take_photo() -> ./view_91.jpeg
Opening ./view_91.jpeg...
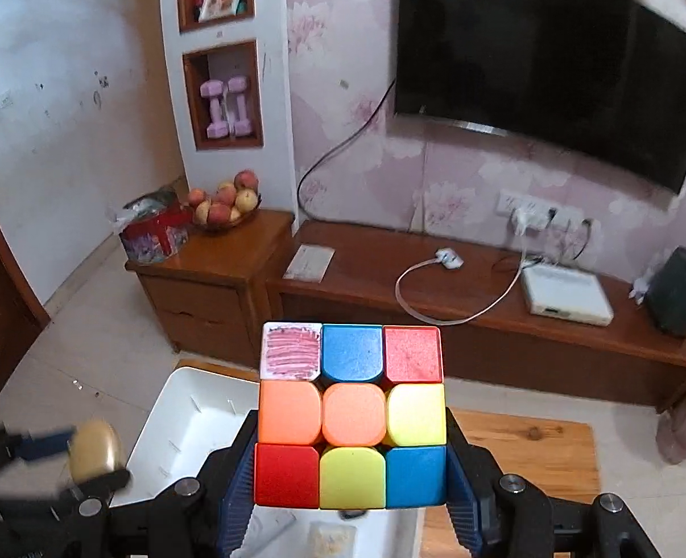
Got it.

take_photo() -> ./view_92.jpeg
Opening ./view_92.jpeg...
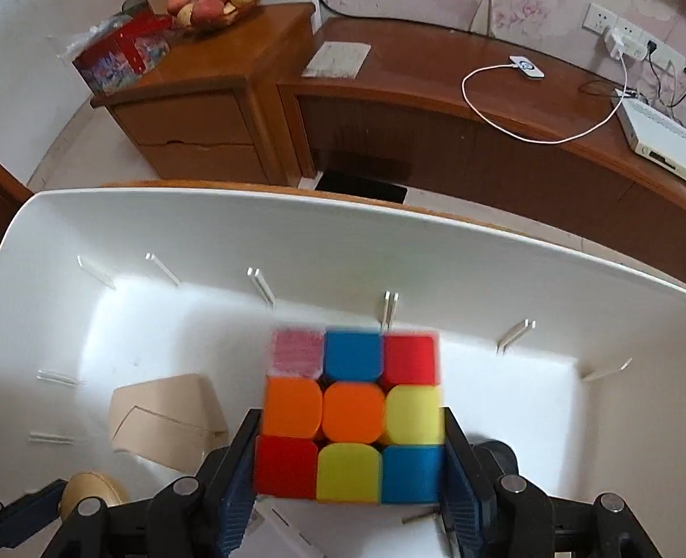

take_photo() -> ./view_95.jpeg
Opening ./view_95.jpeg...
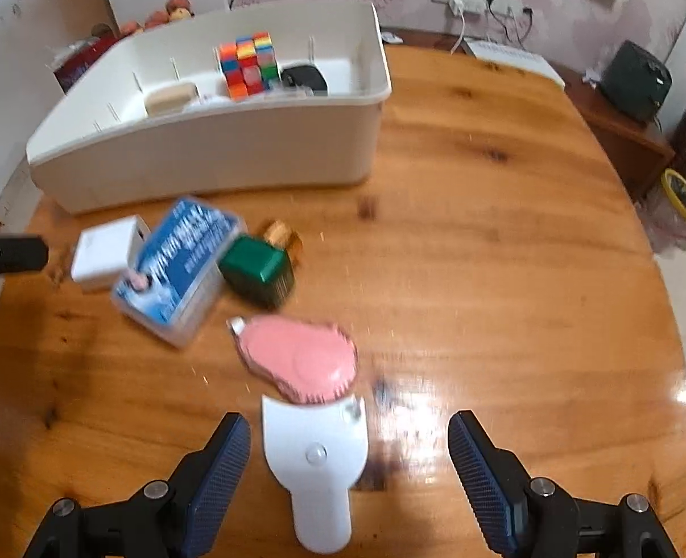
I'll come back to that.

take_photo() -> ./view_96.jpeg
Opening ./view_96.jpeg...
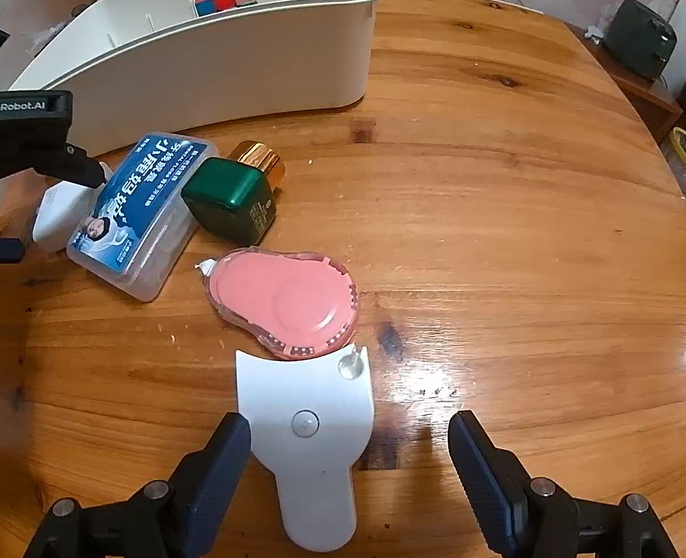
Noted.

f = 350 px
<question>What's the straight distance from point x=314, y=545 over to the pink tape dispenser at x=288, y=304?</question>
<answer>9.6 centimeters</answer>
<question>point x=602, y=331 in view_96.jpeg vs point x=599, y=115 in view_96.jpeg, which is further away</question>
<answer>point x=599, y=115 in view_96.jpeg</answer>
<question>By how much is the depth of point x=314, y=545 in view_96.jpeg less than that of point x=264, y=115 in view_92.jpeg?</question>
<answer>59.4 centimeters</answer>
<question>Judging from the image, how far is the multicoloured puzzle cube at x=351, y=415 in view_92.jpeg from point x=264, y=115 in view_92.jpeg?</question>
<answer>74.1 centimeters</answer>
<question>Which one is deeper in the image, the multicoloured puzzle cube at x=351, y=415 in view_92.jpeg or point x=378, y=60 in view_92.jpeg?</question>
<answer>point x=378, y=60 in view_92.jpeg</answer>
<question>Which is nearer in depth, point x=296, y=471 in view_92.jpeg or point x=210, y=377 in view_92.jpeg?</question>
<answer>point x=296, y=471 in view_92.jpeg</answer>
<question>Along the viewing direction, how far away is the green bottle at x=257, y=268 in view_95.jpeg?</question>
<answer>18.3 centimeters</answer>
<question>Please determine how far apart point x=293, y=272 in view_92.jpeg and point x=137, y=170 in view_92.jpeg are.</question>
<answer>132.4 centimeters</answer>
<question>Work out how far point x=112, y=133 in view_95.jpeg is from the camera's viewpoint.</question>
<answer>18.3 centimeters</answer>
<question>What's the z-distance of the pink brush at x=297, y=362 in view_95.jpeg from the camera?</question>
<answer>17.8 centimeters</answer>
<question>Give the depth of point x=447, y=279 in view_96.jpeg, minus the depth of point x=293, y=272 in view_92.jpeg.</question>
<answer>2.2 centimeters</answer>
